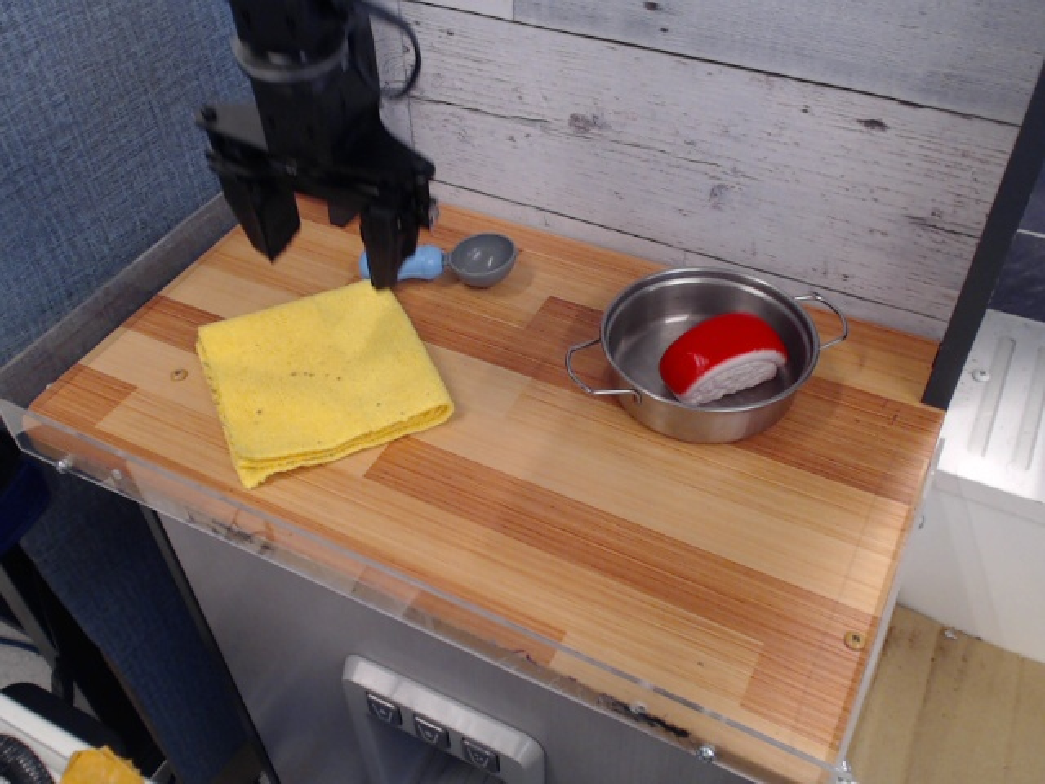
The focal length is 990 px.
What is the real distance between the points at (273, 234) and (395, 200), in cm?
7.6
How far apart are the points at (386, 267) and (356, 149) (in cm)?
5.1
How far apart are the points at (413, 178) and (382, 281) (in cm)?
6.0
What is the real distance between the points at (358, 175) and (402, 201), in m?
0.020
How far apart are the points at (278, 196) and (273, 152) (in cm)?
4.7
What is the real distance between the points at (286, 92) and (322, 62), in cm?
1.9
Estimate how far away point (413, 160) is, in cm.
38.6
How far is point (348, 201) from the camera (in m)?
0.405
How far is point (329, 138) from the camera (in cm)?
37.3
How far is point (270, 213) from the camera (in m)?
0.430
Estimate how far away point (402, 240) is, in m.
0.404
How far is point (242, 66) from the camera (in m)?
0.348
